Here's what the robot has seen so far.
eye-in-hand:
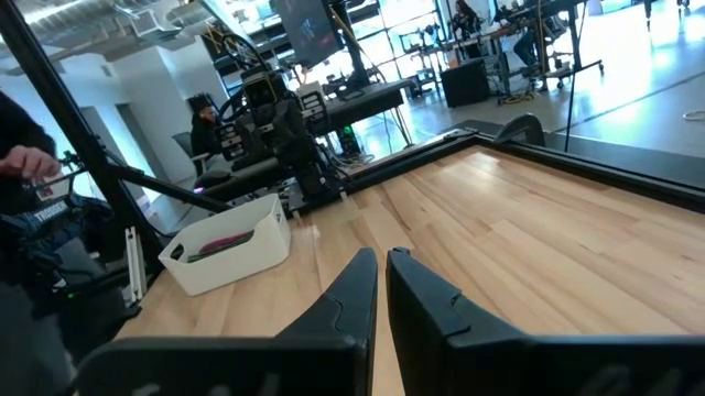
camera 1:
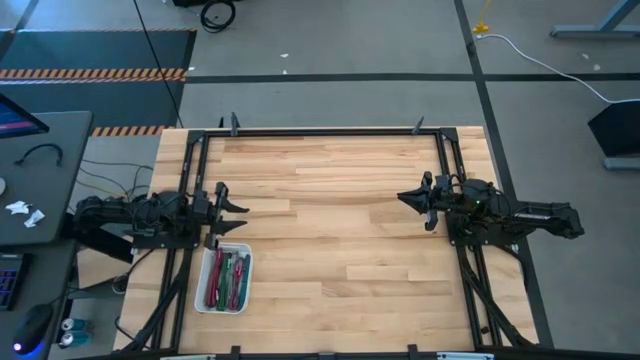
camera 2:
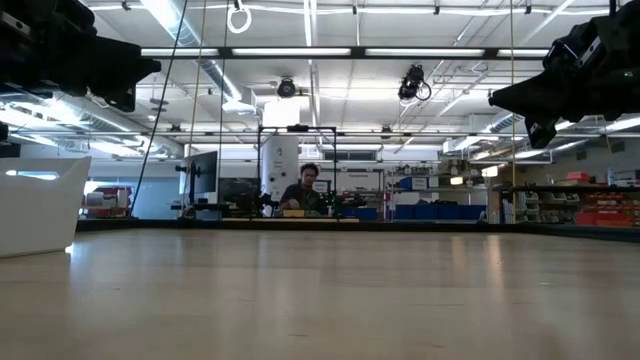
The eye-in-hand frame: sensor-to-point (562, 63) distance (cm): 442.6
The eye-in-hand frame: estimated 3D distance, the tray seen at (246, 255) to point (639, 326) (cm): 47.7
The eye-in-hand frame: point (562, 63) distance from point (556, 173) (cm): 485.3
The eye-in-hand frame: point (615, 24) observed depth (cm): 455.9
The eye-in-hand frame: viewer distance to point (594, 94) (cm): 353.0
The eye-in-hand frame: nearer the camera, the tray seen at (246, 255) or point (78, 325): tray seen at (246, 255)
